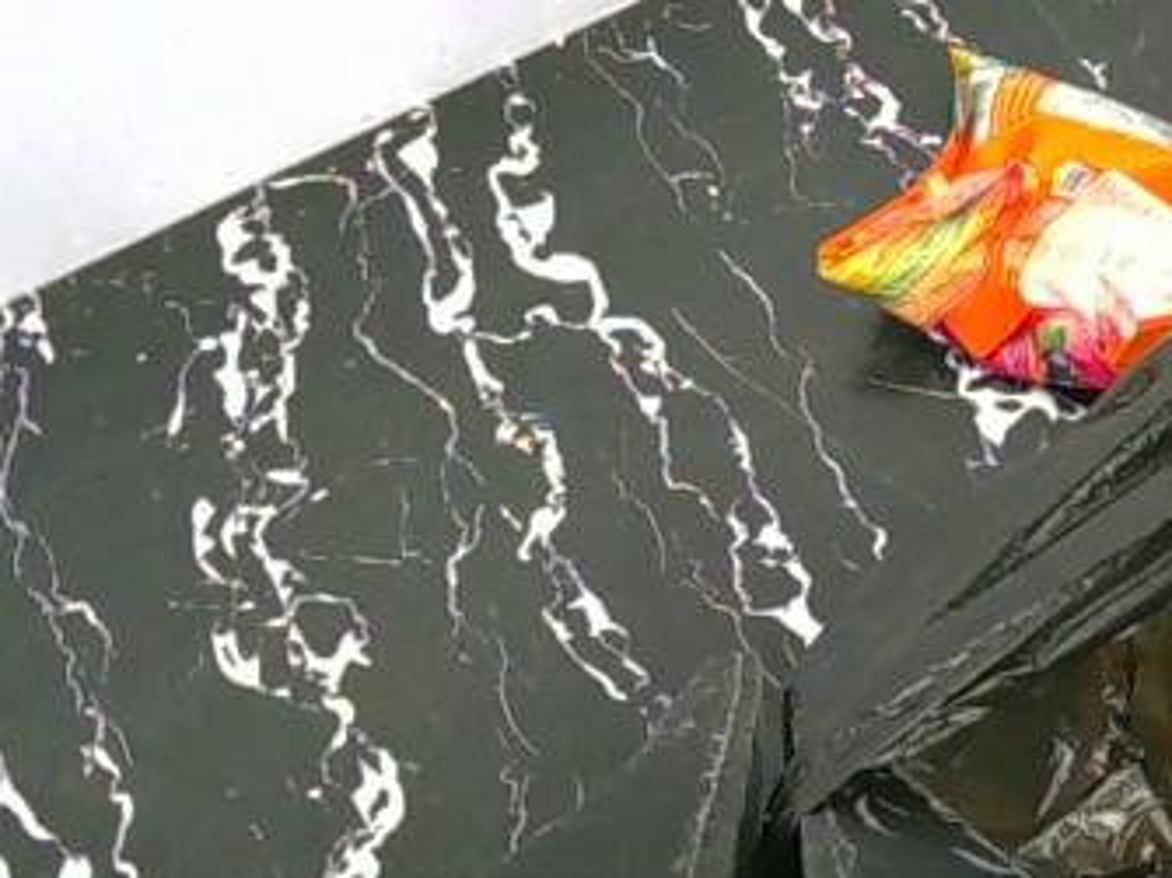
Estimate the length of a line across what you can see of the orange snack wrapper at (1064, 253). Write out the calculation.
Actual size: about 9.8 cm
Endpoints: (1014, 380), (1124, 107)
Apparent size = sqrt((1124 - 1014)^2 + (380 - 107)^2) = 294 px
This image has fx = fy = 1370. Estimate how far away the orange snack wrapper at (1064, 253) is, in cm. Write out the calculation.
Depth = focal length * actual size / apparent size = 1370 * 9.8 / 294 = 45.7 cm
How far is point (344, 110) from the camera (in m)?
0.548
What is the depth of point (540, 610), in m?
0.466
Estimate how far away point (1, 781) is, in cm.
46.7
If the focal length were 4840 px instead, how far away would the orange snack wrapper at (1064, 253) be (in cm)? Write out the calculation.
Depth = focal length * actual size / apparent size = 4840 * 9.8 / 294 = 161.3 cm
